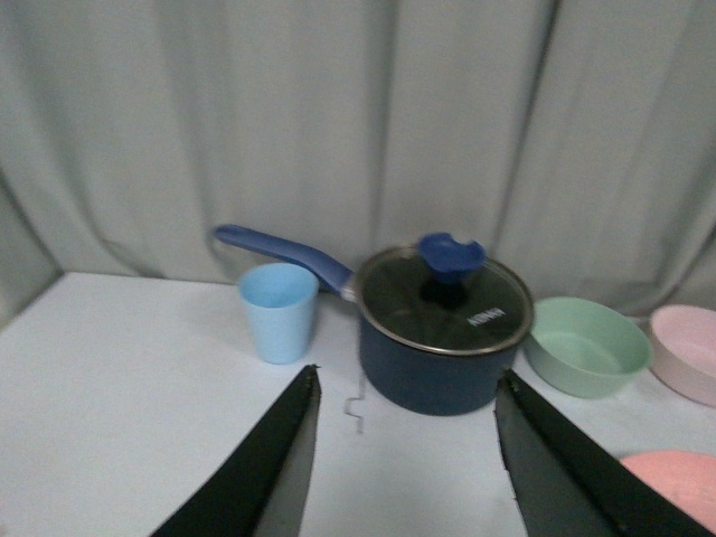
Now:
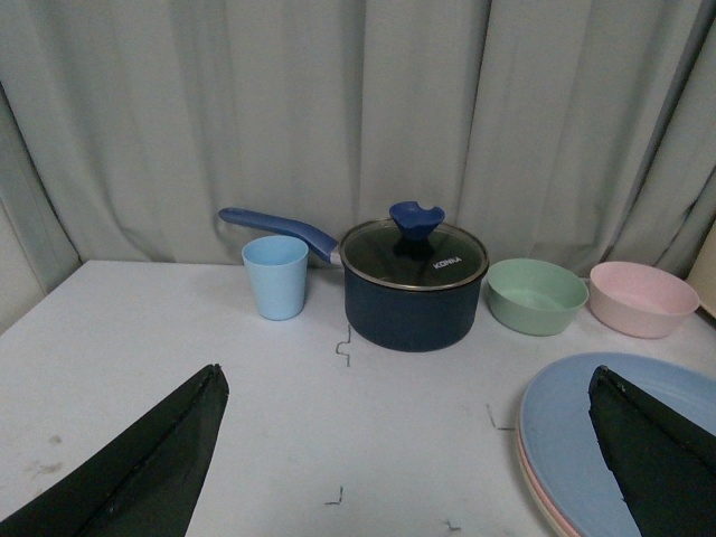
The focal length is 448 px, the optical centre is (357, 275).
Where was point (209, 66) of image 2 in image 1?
[201, 58]
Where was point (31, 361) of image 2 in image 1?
out of view
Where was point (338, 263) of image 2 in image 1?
[352, 300]
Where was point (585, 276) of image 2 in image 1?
[641, 317]
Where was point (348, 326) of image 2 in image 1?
[361, 375]
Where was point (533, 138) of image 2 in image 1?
[599, 160]
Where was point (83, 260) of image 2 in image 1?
[60, 271]
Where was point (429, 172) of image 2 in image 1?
[466, 195]
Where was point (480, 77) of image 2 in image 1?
[542, 84]
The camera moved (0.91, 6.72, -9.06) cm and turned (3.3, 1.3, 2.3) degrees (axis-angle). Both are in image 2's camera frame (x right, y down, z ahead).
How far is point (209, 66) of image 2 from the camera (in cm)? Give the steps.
Same point in image 1: (201, 58)
Lens distortion: small
Corrected for the turn = (201, 58) rotated by (-3.3, -1.3, -2.3) degrees = (186, 94)
Disparity in y = 94 - 66 = 28 px
Pixels from centre = 94 - 275 = -181 px
Depth = (focal length × move down - pixels from centre × move ahead) / disparity = (448 × 6.72 - (-181) × (-9.06)) / 28 = (3010.56 - 1639.86) / 28 = 1370.7 / 28 = 49.0 cm
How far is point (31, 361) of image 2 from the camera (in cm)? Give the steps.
Same point in image 1: out of view, so can't triangulate
Estimated depth ≈ 48.4 cm
